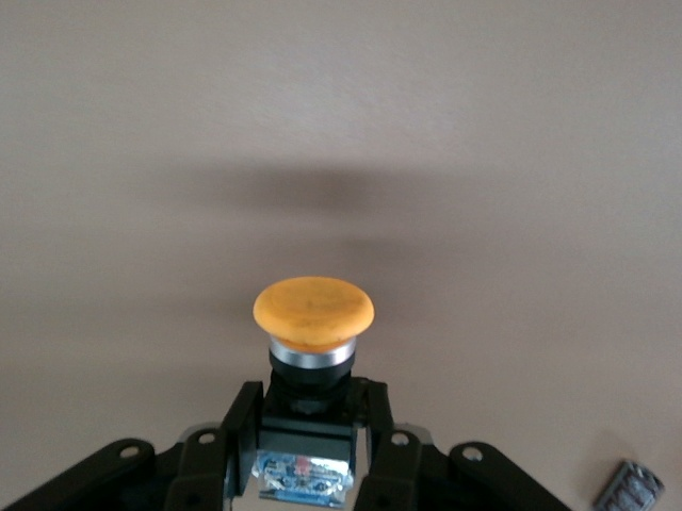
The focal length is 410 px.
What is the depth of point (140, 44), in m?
0.269
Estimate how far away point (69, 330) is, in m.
0.323
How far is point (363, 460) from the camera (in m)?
0.313
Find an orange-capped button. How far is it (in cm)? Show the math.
Pixel: (311, 313)
Edges: (254, 314), (373, 314)
Span in pixels = 373 - 254 = 119 px
Real span ~ 4.2 cm
Distance = focal length * real span / span in pixels = 410 * 4.2 / 119 = 14.5 cm
